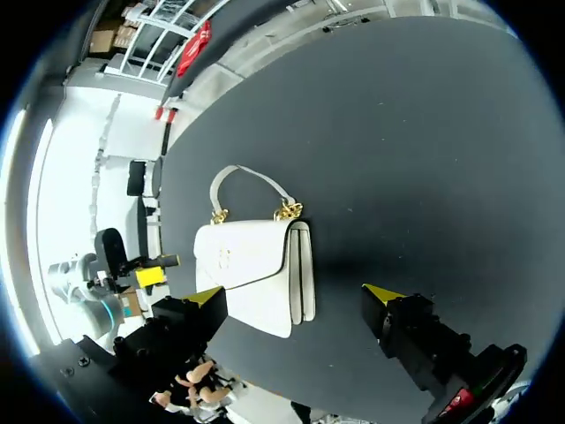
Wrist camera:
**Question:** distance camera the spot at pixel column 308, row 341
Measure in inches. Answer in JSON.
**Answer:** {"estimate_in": 8.9}

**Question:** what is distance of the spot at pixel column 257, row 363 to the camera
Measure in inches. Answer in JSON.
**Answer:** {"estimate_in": 11.4}

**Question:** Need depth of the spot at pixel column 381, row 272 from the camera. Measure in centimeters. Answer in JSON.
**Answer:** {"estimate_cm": 17.8}

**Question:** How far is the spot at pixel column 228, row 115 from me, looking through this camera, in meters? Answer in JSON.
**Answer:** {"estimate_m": 0.334}

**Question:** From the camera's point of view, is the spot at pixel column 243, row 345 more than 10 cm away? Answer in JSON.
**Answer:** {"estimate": true}

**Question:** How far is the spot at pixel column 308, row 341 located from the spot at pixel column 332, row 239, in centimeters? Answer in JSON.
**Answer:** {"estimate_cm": 15.4}

